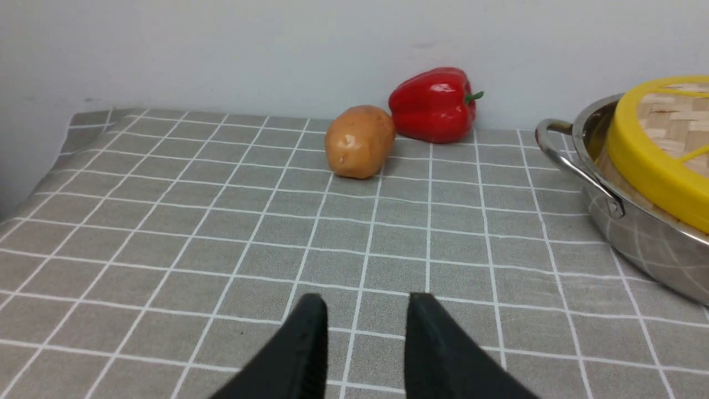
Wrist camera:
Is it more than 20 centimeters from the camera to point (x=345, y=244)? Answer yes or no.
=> yes
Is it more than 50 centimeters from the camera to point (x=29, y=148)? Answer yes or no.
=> yes
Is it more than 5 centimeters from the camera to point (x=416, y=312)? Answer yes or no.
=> yes
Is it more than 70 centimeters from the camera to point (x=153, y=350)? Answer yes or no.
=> no
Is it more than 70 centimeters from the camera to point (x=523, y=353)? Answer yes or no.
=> no
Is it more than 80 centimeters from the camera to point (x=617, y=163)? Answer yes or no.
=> no
